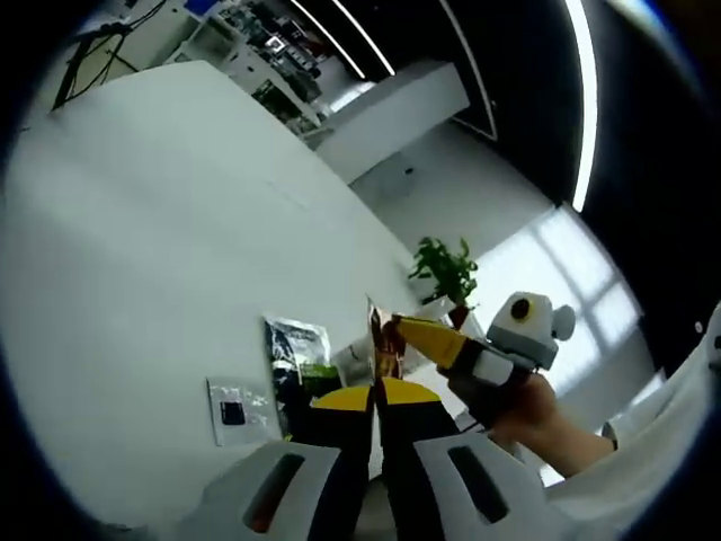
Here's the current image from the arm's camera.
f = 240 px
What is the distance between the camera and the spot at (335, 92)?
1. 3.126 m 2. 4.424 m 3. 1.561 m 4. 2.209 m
2
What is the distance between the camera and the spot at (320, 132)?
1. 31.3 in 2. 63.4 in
2
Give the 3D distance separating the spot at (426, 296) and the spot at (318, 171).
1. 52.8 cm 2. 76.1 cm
2
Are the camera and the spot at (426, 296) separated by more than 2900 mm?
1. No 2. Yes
1
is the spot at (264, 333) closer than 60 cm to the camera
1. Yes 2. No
1
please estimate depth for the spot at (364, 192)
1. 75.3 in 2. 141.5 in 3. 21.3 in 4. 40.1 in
2
